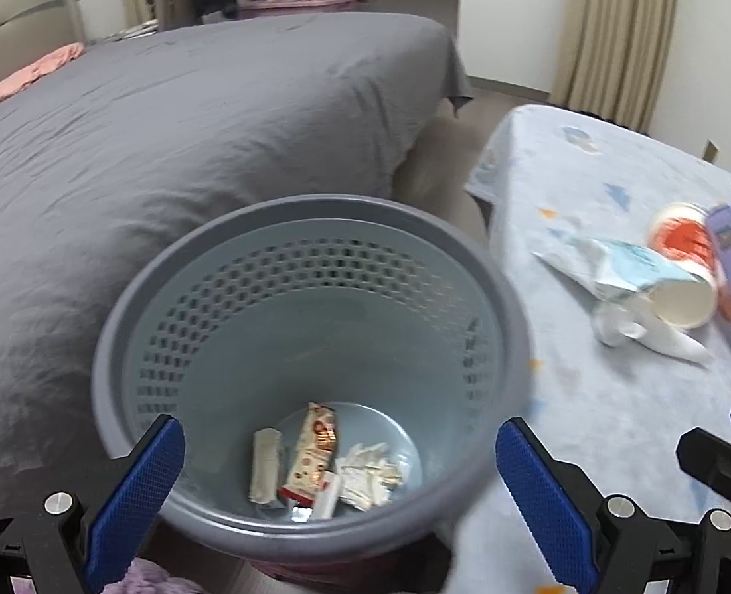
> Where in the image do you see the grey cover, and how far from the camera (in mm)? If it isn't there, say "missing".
(180, 130), 423 mm
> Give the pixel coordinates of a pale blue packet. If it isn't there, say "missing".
(615, 264)
